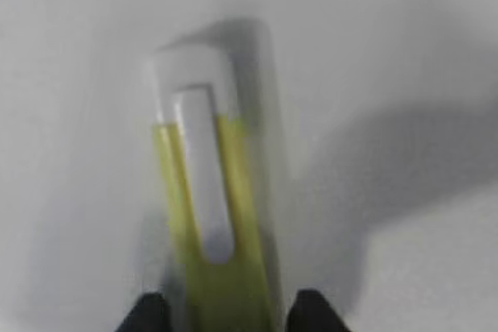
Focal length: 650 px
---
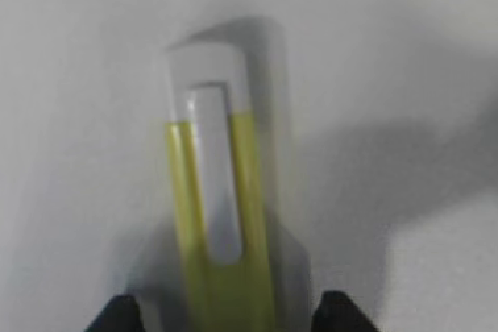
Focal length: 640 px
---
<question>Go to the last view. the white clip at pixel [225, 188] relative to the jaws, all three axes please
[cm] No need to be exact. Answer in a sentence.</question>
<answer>Expressed in the hand's own frame, the displacement to the white clip at pixel [225, 188] is 0 cm to the right, 3 cm up and 0 cm back.</answer>
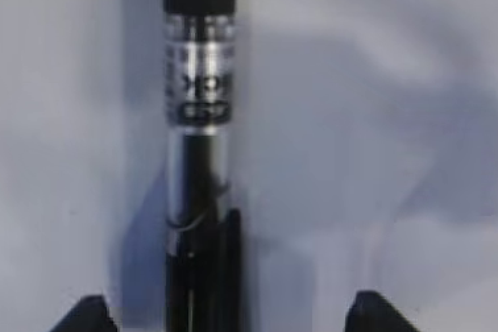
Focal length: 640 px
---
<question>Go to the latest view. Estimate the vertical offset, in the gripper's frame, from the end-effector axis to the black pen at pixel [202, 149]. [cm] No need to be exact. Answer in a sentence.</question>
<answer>In end-effector coordinates, the vertical delta from the gripper's pointing axis to the black pen at pixel [202, 149] is 3 cm up.</answer>
